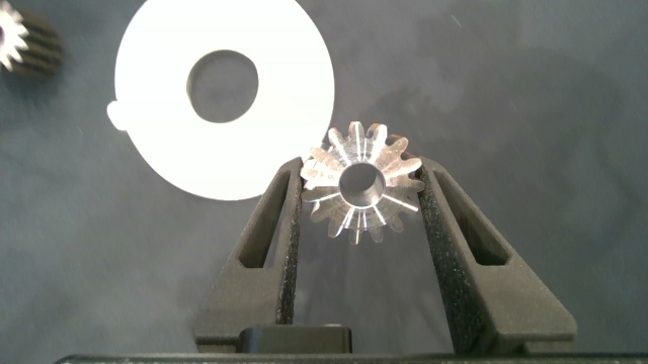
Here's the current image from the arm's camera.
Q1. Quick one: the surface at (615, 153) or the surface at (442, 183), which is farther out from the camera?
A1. the surface at (615, 153)

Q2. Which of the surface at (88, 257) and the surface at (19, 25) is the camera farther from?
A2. the surface at (88, 257)

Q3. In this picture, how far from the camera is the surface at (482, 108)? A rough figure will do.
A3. approx. 207 millimeters

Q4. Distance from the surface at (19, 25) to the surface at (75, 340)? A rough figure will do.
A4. approx. 211 millimeters

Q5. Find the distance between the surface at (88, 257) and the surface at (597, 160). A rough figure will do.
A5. approx. 347 millimeters

